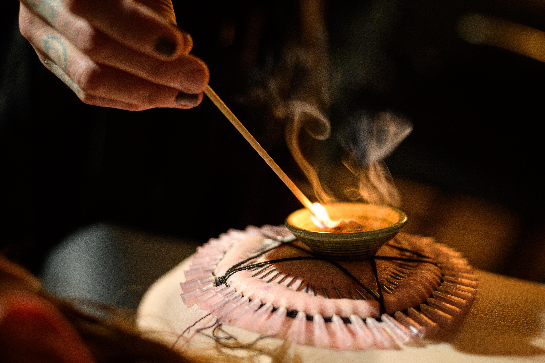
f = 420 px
| the ceramic bowl distance from lens (cm) | 20.4 |
| true length of the ceramic bowl (cm) | 5.8 |
| the wooden stick z-depth (cm) | 22.0 |
